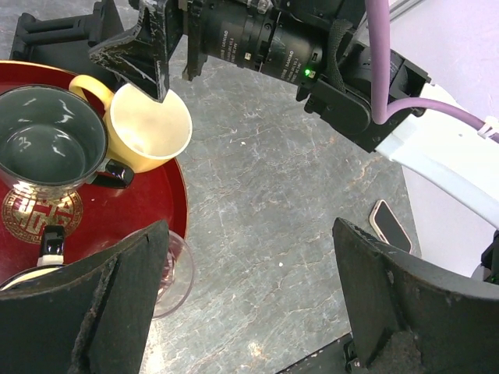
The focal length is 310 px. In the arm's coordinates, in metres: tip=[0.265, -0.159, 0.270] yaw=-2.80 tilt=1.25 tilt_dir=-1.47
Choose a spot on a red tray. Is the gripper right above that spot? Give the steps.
Red tray: at (99, 216)
Spot straight below the gripper: (122, 257)
Offset right in the picture ~ -0.030 m
Offset up in the picture ~ 0.045 m
Picture right, in the arm's axes = (cos(yaw), sin(yaw)) = (cos(-2.80), sin(-2.80)) = (-0.942, -0.335)
Picture up, in the arm's axes = (-sin(yaw), cos(yaw)) = (0.335, -0.942)
Move = offset right * picture right + offset up * picture up = -0.030 * (-0.942, -0.335) + 0.045 * (0.335, -0.942) = (0.043, -0.032) m
New position = tip + move = (0.265, -0.159) + (0.043, -0.032) = (0.308, -0.191) m
Length of the move = sqrt(0.043**2 + (-0.032)**2) = 0.054 m
Lined up (within 0.02 m)? 0.054 >= 0.02, so no
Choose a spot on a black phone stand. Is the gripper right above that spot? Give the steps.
Black phone stand: at (59, 43)
Spot straight below the gripper: (122, 257)
Offset right in the picture ~ -0.099 m
Offset up in the picture ~ 0.210 m
Picture right, in the arm's axes = (cos(yaw), sin(yaw)) = (cos(-2.80), sin(-2.80)) = (-0.942, -0.335)
Picture up, in the arm's axes = (-sin(yaw), cos(yaw)) = (0.335, -0.942)
Move = offset right * picture right + offset up * picture up = -0.099 * (-0.942, -0.335) + 0.210 * (0.335, -0.942) = (0.164, -0.165) m
New position = tip + move = (0.265, -0.159) + (0.164, -0.165) = (0.429, -0.324) m
Length of the move = sqrt(0.164**2 + (-0.165)**2) = 0.233 m
Lined up (within 0.02 m)? 0.233 >= 0.02, so no
